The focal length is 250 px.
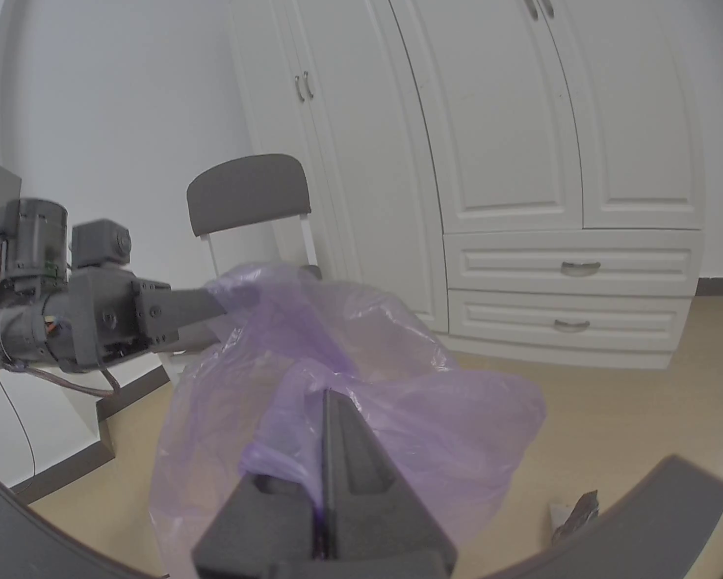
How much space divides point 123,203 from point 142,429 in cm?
90.6

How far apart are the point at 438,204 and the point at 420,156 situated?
0.152 meters

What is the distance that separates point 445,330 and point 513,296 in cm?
27.0

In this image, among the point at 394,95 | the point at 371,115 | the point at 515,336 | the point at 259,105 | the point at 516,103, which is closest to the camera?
the point at 516,103

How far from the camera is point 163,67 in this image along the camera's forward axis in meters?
0.697

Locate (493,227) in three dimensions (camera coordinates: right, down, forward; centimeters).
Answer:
(38.0, -16.8, 68.6)

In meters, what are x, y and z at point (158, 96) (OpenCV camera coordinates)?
(-0.898, -0.875, 0.726)

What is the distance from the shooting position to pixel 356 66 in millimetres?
641

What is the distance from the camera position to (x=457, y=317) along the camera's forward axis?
2.867 feet

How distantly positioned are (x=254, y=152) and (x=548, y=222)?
1.173 meters

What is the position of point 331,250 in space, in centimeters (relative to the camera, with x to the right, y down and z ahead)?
(-12.0, -16.1, 103.7)

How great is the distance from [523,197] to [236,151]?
131.8 cm

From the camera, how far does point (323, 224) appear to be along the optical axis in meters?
1.001

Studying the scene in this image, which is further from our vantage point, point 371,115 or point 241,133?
point 241,133

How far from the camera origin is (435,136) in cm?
65.3

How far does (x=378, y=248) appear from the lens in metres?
0.919

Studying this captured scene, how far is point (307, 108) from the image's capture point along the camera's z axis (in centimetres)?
79.3

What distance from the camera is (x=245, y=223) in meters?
0.699

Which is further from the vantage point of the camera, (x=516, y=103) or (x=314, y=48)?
(x=314, y=48)

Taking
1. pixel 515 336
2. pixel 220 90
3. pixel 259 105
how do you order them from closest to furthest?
pixel 515 336, pixel 259 105, pixel 220 90

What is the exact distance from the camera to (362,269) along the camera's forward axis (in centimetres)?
99.8

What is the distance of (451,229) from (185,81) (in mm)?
1399

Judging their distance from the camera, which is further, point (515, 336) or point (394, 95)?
point (515, 336)
